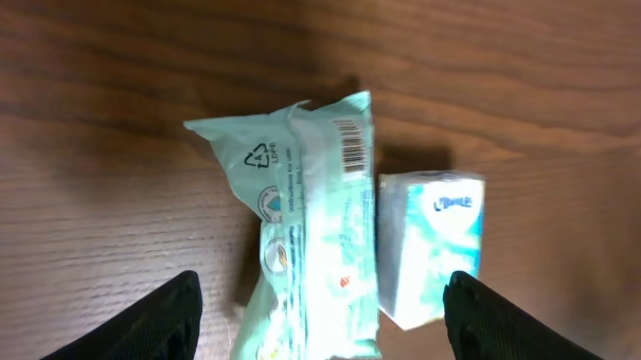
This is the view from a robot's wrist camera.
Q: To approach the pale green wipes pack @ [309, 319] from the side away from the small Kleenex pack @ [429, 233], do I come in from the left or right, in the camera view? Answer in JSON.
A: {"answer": "left"}
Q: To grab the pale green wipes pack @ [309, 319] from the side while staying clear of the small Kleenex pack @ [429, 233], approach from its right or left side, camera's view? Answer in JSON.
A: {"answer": "left"}
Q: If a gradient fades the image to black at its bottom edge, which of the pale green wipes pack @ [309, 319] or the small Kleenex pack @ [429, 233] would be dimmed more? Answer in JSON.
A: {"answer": "the pale green wipes pack"}
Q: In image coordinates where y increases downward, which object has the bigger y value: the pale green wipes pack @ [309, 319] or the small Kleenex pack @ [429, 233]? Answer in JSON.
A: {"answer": "the pale green wipes pack"}
